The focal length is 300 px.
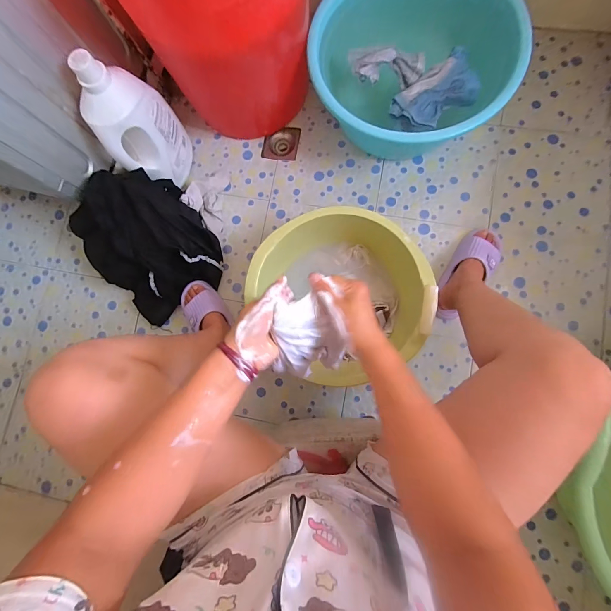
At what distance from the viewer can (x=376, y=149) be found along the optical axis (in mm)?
813

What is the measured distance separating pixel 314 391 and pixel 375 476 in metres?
0.36

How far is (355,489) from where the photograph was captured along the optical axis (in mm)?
432

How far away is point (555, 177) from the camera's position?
775 mm

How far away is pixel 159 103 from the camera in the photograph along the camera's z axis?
2.327 feet

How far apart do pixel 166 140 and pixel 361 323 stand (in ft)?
2.32

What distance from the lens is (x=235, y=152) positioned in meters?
0.87

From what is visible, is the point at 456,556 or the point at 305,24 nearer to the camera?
the point at 456,556

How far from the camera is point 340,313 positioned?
0.36 m

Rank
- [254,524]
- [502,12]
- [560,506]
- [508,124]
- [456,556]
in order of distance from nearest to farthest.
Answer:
[456,556], [254,524], [502,12], [560,506], [508,124]

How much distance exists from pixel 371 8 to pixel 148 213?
709 mm

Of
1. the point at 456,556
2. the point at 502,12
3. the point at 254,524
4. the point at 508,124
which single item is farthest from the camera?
the point at 508,124

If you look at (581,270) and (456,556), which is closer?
(456,556)

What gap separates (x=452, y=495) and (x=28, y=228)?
1.22 meters

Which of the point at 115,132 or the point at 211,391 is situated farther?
the point at 115,132

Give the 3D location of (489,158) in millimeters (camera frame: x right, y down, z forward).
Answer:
(488, -390, 796)

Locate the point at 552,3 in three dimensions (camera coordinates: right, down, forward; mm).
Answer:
(658, -806, 800)

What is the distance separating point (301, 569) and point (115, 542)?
0.16 m

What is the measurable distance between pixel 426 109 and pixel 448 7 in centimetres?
21.8

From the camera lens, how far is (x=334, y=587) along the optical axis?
0.785ft

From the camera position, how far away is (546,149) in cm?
77.6

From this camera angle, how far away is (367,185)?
821mm

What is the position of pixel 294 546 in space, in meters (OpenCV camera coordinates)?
(-0.010, 0.214, 0.265)
